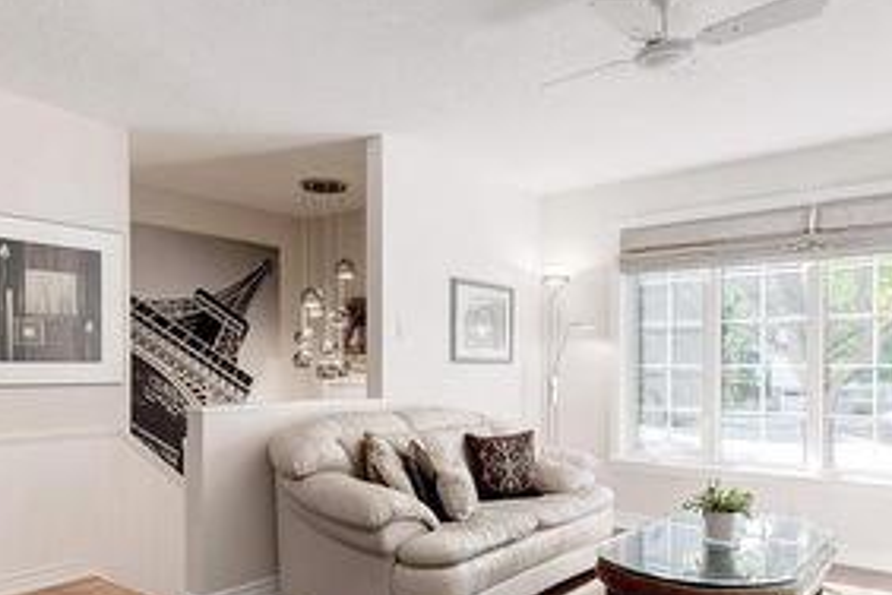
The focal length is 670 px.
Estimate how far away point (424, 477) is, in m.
3.498
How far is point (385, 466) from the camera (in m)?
3.335
